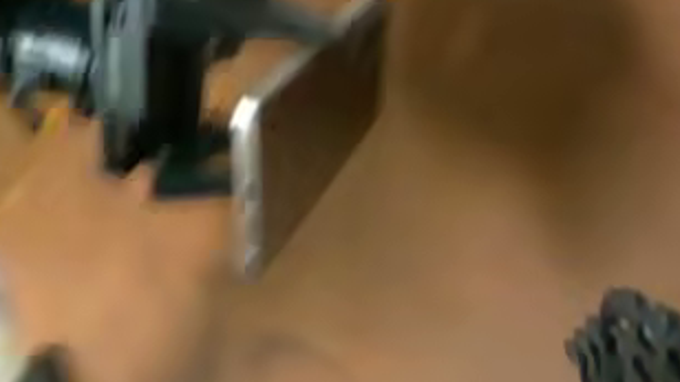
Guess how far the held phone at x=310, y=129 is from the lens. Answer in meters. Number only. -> 0.299
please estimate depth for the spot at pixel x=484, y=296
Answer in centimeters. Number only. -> 37.3
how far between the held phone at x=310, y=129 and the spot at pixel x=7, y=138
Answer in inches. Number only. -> 28.8
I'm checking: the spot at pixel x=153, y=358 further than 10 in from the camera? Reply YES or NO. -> YES
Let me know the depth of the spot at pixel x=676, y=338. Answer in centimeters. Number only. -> 8.4
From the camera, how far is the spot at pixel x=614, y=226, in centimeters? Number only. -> 34.3
